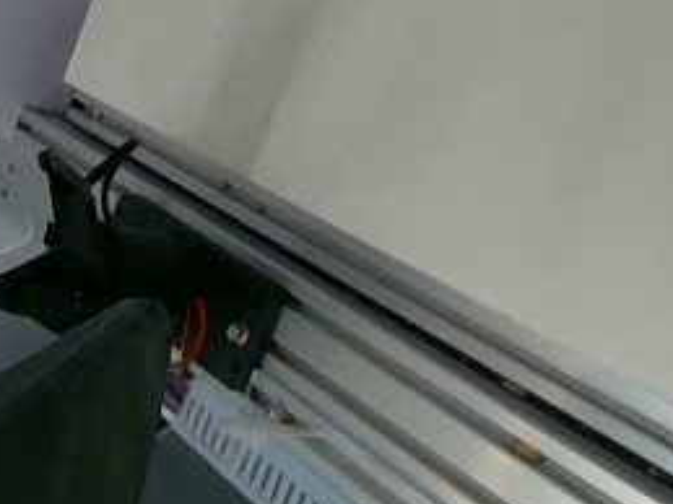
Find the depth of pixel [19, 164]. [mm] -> 556
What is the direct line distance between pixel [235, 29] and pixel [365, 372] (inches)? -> 10.9
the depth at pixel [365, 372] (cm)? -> 57.1
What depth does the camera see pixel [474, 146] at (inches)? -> 21.1
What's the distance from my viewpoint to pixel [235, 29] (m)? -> 0.713
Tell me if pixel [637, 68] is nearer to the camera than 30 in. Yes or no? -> Yes.
